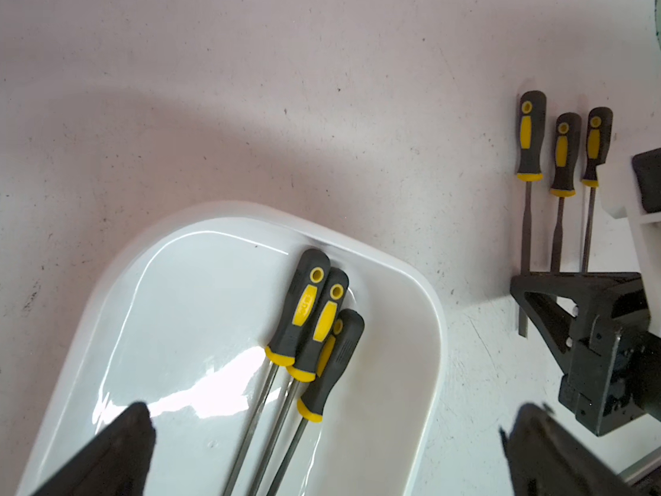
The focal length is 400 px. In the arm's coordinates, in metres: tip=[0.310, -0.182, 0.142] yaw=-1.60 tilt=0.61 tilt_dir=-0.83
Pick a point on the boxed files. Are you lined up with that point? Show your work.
Boxed files: at (316, 326)
Spot straight below the gripper: (219, 290)
Gap right in the image ≈ 0.050 m
Gap up in the image ≈ -0.022 m
Image right, in the arm's axes = (cos(yaw), sin(yaw)) = (cos(-1.60), sin(-1.60)) = (-0.029, -1.000)
Image up, in the arm's axes = (-sin(yaw), cos(yaw)) = (1.000, -0.029)
Move = gap right × image right + gap up × image up = 0.050 × (-0.029, -1.000) + (-0.022) × (1.000, -0.029) = (-0.023, -0.049) m
New position = tip + move = (0.310, -0.182) + (-0.023, -0.049) = (0.287, -0.231) m
Distance to move = √((-0.023)² + (-0.049)²) = 0.054 m
Lined up (within 0.02 m)? 0.054 ≥ 0.02, so no
